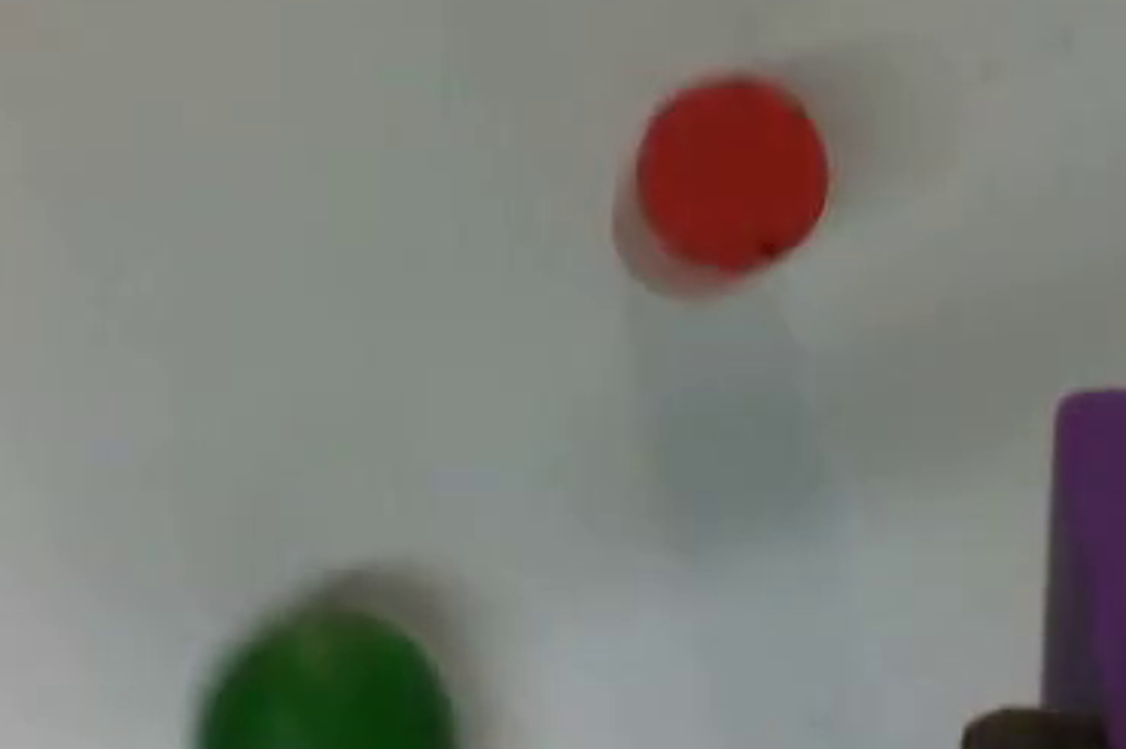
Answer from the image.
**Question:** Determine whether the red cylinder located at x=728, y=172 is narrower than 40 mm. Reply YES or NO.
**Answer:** YES.

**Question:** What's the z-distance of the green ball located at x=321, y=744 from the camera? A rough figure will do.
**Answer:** 0.29 m.

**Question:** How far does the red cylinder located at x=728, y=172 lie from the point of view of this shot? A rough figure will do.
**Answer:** 0.28 m.

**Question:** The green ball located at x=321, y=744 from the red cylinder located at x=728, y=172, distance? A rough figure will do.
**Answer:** 0.11 m.

